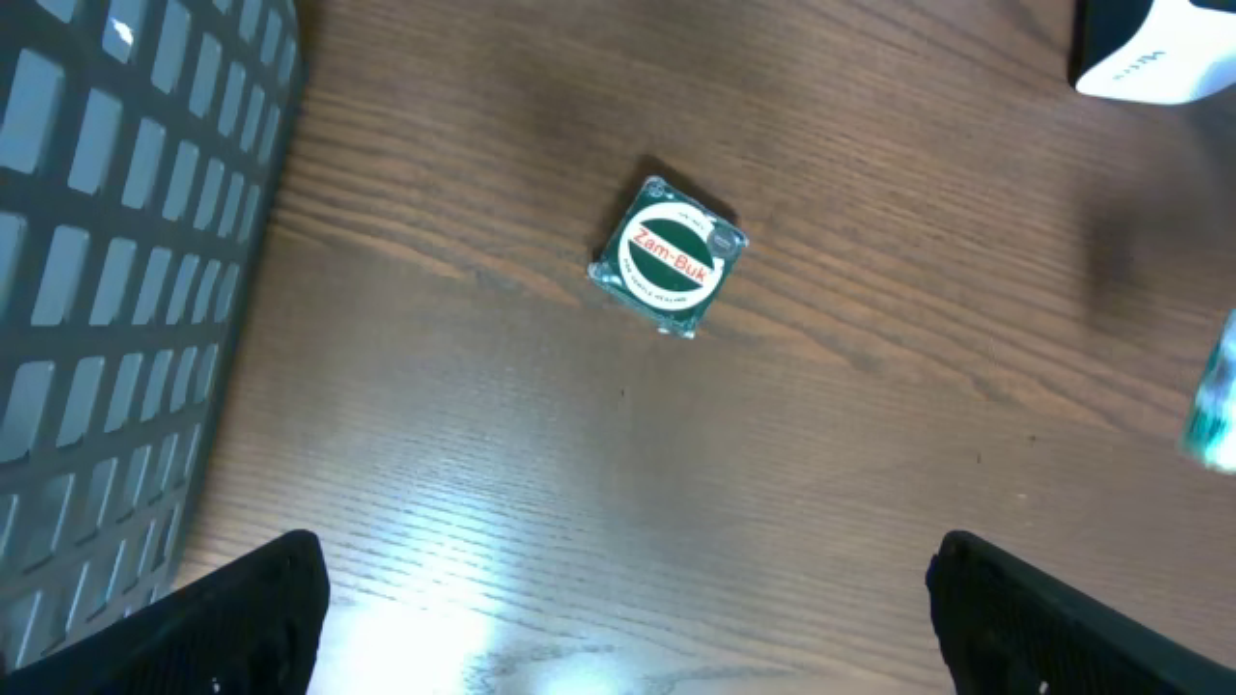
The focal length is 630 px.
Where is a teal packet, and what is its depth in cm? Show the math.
Position in the image: (663, 267)
Endpoints: (635, 310), (703, 206)
Size in pixels = √((703 - 635)² + (310 - 206)²) = 124 px
Physical size ≈ 6.4 cm
Depth = focal length · physical size / size in pixels = 630 · 6.4 / 124 = 32.5 cm
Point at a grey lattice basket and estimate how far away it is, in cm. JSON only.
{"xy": [147, 83], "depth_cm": 17.6}
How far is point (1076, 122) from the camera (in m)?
0.38
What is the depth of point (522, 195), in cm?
33.7
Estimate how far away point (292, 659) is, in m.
0.09
